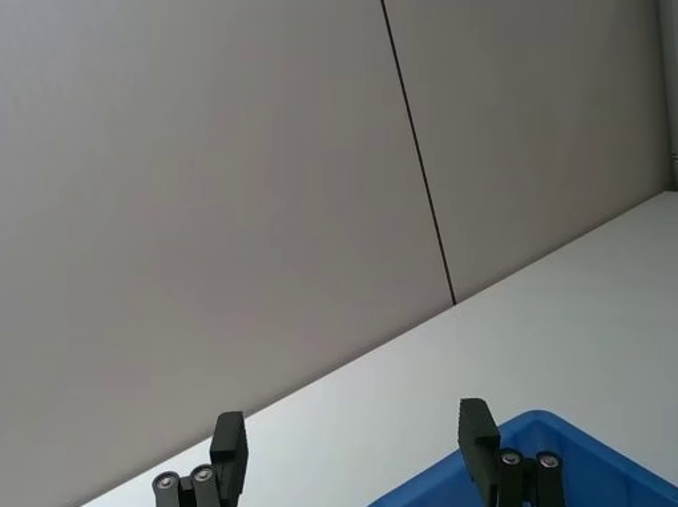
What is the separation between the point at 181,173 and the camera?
48.8cm

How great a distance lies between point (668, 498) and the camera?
265 mm

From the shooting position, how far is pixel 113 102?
45.0 centimetres

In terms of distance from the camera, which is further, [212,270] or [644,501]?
[212,270]

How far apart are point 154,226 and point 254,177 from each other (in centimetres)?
10.8

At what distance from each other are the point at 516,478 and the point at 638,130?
777 mm

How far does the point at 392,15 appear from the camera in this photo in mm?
563

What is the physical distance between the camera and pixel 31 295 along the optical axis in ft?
1.455

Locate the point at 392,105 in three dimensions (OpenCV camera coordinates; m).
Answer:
(0.060, -0.165, 0.584)

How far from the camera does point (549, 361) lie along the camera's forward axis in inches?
19.93

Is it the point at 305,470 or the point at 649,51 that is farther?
the point at 649,51

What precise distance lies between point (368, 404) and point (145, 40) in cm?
39.9

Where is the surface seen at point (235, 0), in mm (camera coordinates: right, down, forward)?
(-97, -239, 485)

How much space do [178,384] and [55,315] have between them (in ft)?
0.444

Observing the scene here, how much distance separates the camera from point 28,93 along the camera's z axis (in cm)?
41.9

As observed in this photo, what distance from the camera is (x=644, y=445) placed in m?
0.386

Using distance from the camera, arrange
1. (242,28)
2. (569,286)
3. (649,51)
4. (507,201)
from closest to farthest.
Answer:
1. (242,28)
2. (569,286)
3. (507,201)
4. (649,51)

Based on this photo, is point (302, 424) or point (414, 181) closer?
point (302, 424)

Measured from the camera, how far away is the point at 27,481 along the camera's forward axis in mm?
466

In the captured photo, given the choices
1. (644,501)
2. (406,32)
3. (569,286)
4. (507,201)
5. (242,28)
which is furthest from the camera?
(507,201)

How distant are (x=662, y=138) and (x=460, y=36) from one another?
0.409 metres

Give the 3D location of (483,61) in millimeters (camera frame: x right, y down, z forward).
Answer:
(173, -230, 628)

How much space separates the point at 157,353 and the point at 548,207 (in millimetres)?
536
